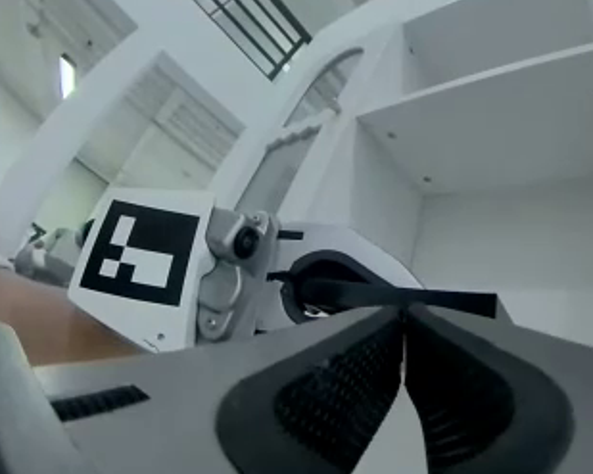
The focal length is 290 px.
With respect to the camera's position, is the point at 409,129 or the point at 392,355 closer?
the point at 392,355

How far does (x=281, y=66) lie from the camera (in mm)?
2751

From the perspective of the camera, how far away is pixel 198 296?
0.596ft

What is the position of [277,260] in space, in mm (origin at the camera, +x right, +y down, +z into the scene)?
(-12, 15, 197)

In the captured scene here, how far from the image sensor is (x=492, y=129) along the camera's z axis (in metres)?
0.318

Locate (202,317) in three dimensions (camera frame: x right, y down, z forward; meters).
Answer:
(-0.055, 0.047, 0.180)

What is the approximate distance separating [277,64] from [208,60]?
87.8 cm

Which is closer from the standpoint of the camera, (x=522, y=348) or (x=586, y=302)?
(x=522, y=348)

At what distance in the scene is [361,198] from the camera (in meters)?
0.445

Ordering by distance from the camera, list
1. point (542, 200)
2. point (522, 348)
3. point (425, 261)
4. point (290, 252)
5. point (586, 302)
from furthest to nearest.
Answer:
point (425, 261) → point (542, 200) → point (586, 302) → point (290, 252) → point (522, 348)

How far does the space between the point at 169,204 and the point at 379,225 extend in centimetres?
34.6

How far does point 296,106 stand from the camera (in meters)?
0.665

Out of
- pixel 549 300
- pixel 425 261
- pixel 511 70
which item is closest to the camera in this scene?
pixel 511 70

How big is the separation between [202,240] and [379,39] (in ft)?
1.953

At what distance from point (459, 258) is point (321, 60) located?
0.634 metres

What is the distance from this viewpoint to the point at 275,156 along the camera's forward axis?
585mm

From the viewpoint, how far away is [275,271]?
19.5 centimetres

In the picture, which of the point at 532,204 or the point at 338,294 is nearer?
the point at 338,294

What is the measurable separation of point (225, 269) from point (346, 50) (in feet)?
2.168

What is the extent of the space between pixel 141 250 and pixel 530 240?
471mm

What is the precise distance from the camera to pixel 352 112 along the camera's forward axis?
43.3cm

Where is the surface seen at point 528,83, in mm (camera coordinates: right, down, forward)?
(261, -170, 228)

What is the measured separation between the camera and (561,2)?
26.3 centimetres
